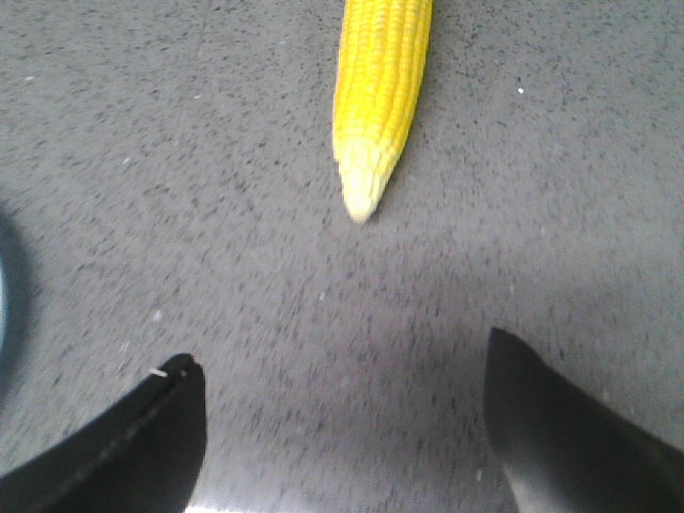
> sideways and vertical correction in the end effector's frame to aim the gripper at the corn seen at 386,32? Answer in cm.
2.0 cm right, then 7.7 cm up
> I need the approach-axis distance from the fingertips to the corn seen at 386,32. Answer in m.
0.199 m
